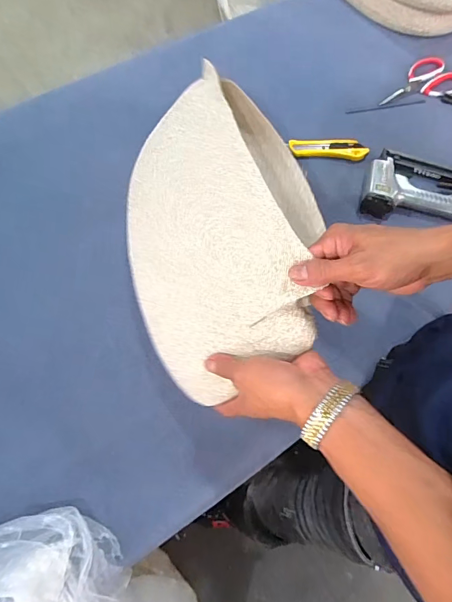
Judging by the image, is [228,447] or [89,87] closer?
[228,447]

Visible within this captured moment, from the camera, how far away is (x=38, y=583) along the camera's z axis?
418 mm

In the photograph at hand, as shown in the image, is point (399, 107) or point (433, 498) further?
point (399, 107)

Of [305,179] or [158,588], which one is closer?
[305,179]

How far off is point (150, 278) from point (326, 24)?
2.488 ft

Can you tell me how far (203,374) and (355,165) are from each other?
48.0 centimetres

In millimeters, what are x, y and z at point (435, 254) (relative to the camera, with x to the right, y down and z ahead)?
(172, -39, 316)

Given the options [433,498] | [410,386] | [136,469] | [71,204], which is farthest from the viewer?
[71,204]

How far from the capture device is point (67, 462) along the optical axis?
502mm

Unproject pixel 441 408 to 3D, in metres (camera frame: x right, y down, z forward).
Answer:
(0.180, 0.089, 0.330)

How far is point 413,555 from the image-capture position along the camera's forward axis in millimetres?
274

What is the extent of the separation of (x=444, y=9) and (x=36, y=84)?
74.77 inches

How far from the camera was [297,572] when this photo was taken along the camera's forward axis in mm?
1086

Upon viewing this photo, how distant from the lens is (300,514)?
1.916 feet

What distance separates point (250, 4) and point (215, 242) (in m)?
1.742

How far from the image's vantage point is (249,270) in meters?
0.399

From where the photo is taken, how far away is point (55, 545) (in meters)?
0.448

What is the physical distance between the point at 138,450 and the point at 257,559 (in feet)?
2.626

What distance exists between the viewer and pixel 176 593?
784 millimetres

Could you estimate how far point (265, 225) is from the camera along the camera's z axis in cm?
39.0

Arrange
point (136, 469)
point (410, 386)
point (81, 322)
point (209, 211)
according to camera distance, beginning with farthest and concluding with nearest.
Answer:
point (81, 322), point (136, 469), point (209, 211), point (410, 386)

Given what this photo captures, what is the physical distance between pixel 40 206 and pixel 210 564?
3.207 ft

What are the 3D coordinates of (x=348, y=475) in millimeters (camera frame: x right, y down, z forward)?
(95, 134, 312)
